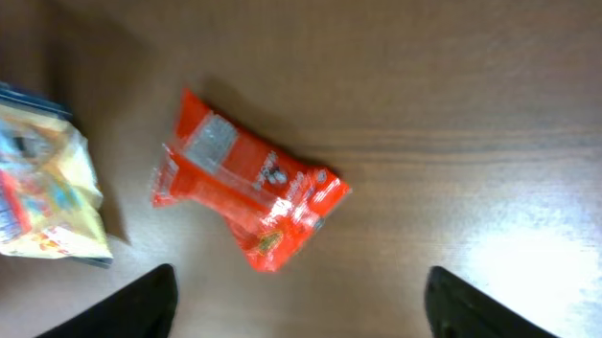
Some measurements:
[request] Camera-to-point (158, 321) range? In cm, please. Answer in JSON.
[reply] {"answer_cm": 8.3}
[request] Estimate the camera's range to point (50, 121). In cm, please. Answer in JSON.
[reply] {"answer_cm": 25.9}
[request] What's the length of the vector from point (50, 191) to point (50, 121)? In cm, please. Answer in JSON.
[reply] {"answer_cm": 9.1}
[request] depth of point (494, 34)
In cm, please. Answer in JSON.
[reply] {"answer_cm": 22.5}
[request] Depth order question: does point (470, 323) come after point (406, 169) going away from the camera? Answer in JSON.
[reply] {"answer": false}
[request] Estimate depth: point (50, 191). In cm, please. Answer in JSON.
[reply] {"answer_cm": 31.0}
